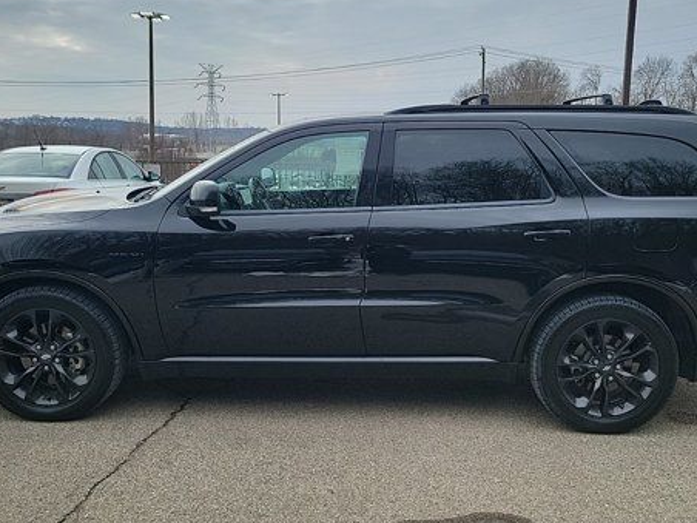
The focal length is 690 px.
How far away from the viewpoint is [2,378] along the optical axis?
3.95 m

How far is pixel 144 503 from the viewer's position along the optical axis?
3.10m

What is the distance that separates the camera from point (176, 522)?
2.94 m

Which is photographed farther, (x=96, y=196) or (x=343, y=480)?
(x=96, y=196)

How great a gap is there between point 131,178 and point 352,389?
681 centimetres

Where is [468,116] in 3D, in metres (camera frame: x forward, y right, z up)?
(3.99, 0.69, 0.84)

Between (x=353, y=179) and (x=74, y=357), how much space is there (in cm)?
187

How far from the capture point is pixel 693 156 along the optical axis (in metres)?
3.86

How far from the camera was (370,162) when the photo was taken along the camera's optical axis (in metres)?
3.91

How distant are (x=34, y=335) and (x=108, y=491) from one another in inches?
46.6

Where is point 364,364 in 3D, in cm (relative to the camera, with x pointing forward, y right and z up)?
(392, 9, -59)

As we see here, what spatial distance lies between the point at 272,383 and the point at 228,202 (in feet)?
4.59

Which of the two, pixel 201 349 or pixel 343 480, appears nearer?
pixel 343 480

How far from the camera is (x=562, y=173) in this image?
12.6 feet

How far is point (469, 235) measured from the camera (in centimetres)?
379

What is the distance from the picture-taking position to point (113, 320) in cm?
393

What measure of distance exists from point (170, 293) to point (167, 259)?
0.62 ft

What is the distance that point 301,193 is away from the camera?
394 cm

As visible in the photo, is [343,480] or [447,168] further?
[447,168]

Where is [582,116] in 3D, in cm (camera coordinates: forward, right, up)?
(393, 133, 82)

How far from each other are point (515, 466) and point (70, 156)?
7.33 m
